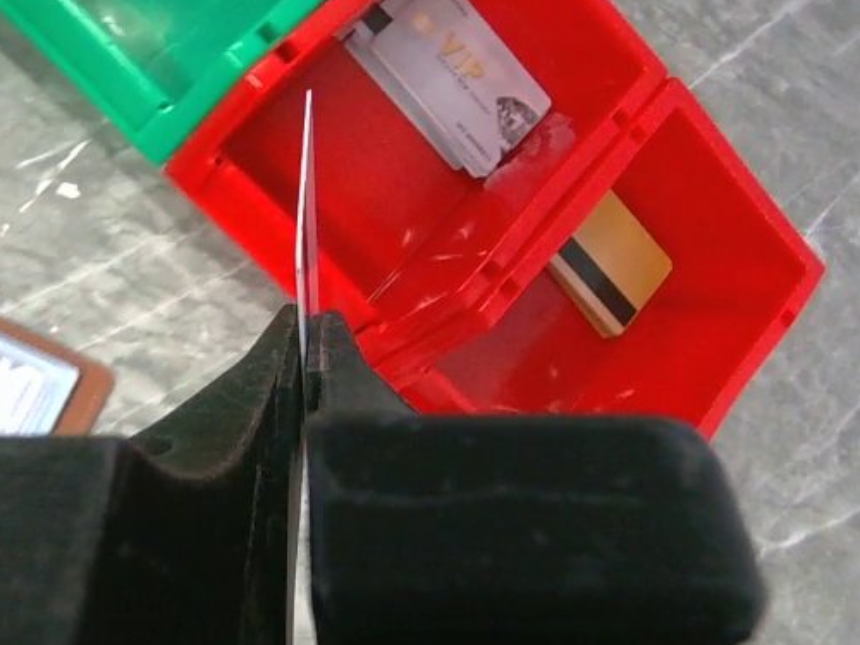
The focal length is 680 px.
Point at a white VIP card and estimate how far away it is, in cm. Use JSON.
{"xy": [454, 71], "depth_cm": 33.1}
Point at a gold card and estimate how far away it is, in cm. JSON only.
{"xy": [609, 260], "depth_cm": 35.3}
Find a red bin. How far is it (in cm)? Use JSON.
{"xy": [291, 105], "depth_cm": 32.0}
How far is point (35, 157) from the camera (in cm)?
29.1
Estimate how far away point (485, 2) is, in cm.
32.8
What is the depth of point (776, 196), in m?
0.402
